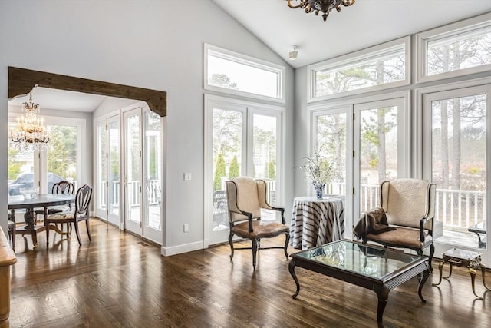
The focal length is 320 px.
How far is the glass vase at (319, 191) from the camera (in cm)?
478.1
